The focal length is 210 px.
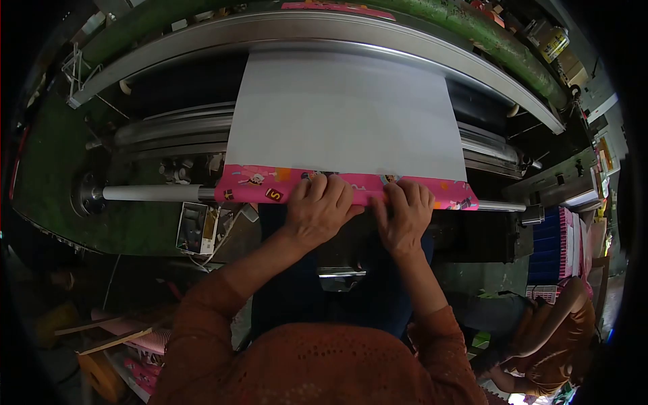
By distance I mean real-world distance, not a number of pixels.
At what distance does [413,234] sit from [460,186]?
0.17 m

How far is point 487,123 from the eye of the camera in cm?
42.4

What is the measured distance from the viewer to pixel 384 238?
1.004ft

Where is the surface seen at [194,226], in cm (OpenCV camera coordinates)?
(-53.4, 8.8, 77.6)

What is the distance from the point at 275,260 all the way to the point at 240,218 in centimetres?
67.6

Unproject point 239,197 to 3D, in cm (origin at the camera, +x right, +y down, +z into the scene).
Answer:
(-11.4, -1.3, 28.7)

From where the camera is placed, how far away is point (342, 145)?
13.13 inches

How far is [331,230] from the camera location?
0.966 feet

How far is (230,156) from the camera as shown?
0.32m

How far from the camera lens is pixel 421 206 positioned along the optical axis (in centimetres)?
27.6

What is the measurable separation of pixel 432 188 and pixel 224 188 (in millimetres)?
352

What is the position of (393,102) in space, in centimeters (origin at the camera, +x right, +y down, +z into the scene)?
(14.7, -20.1, 34.5)

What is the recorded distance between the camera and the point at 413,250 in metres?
0.30

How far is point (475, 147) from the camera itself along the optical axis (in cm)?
36.0

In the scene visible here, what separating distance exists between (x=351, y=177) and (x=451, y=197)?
0.632 ft

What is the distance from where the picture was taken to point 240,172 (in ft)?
1.04
